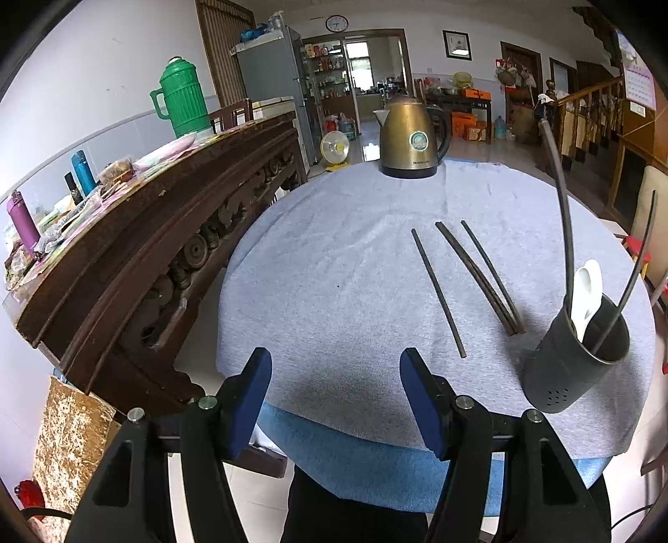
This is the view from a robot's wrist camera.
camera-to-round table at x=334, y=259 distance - 15.2 inches.
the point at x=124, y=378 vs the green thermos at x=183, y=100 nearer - The point at x=124, y=378.
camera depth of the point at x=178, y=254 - 13.7 inches.
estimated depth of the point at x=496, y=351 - 9.0 inches.
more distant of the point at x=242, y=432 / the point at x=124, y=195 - The point at x=124, y=195.
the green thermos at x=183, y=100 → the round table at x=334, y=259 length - 28.8 inches.
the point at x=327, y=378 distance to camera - 9.7 inches.
